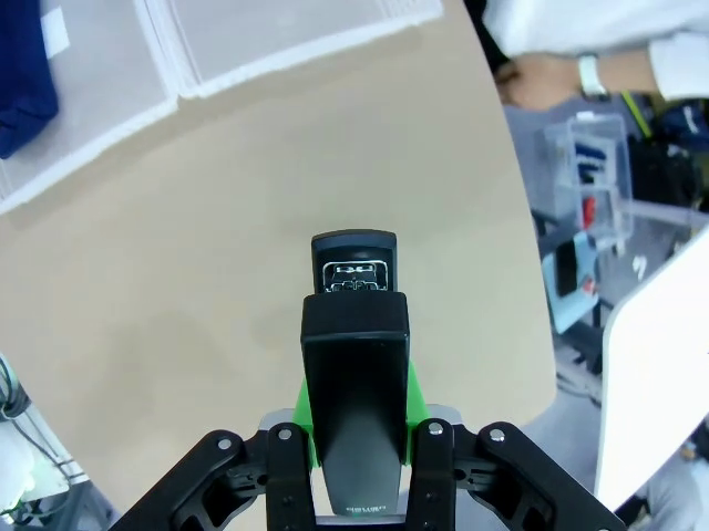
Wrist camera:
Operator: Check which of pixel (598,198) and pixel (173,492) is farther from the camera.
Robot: Pixel (598,198)
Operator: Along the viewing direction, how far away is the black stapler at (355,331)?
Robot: Around 8.7 cm
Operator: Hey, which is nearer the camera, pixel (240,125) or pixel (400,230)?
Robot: Pixel (240,125)
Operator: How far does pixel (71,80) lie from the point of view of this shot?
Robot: Around 26.6 cm
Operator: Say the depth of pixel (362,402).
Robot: Around 9.7 cm
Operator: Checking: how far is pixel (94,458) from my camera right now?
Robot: Around 35.7 cm
